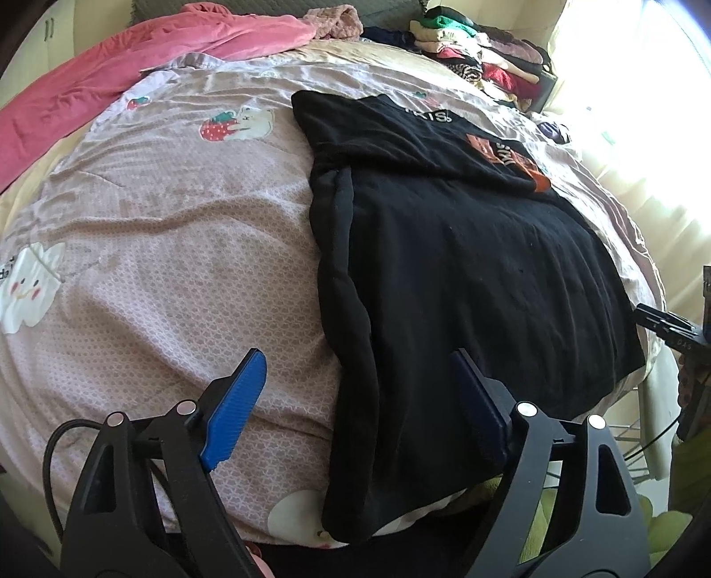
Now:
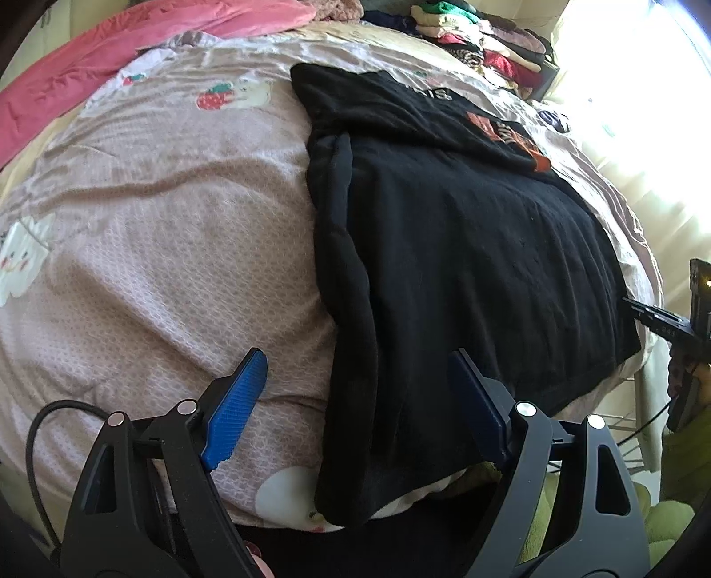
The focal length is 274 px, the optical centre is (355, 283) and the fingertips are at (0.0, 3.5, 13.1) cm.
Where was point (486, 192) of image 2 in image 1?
[485, 221]
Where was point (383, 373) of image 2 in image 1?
[384, 406]
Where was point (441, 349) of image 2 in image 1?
[440, 381]
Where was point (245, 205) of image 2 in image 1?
[251, 245]
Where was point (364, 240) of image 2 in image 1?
[366, 281]
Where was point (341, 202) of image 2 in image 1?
[343, 243]
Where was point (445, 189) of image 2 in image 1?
[445, 222]
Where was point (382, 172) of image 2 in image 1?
[383, 208]
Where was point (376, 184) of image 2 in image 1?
[377, 221]
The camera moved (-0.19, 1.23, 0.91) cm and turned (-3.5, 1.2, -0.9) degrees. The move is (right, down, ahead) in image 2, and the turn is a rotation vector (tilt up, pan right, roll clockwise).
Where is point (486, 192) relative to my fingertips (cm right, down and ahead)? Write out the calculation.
Same point in image 1: (485, 221)
Lens distortion: too large to triangulate
Depth by eye ≈ 21.1 cm
Right of the camera ≈ 11.5 cm
Down from the camera ≈ -8.0 cm
From the fingertips = (right, down, depth) − fingertips = (11.5, -8.0, 21.1) − (0.0, 3.5, 13.1) = (11.5, -11.5, 8.0) cm
Between the fingers? no
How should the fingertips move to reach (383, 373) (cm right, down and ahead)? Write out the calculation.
Same point in image 1: (384, 406)
Lens distortion: too large to triangulate
Depth by eye ≈ 12.2 cm
Right of the camera = (x − centre x) × depth ÷ focal length = (383 − 355) × 12.2 ÷ 274 = 1.2 cm
Down from the camera = (y − centre y) × depth ÷ focal length = (373 − 283) × 12.2 ÷ 274 = 4.0 cm
From the fingertips = (right, down, depth) − fingertips = (1.2, 4.0, 12.2) − (0.0, 3.5, 13.1) = (1.2, 0.5, -0.9) cm
Between the fingers? yes
